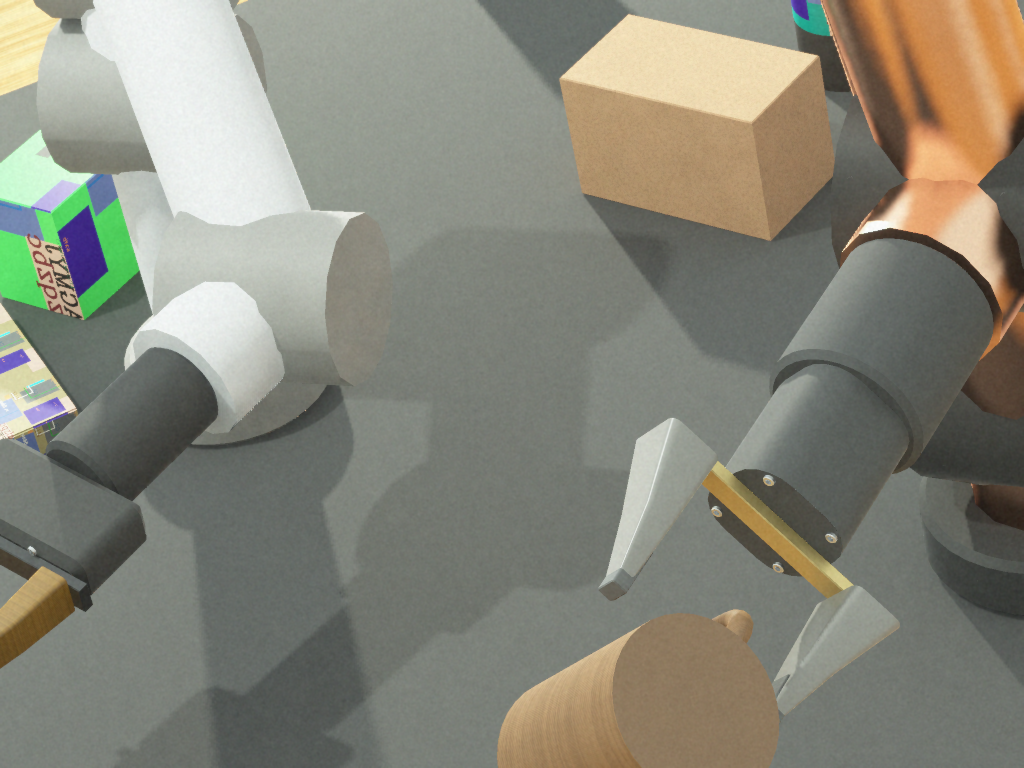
**From where this photo was taken, how far away is point (x=962, y=138) in m? A rough figure will do.**
About 1.5 m

**At what distance from the camera does the box at (x=699, y=125) appear in m? A rough figure will do.**
About 2.0 m

**What's the camera depth reading for the mug at (x=652, y=703) in m? A rough figure will do.**
About 1.3 m

**How far would I have to move to get from the box at (x=699, y=125) to point (x=5, y=243) in a straight line in m? A rough figure will do.**
About 0.4 m

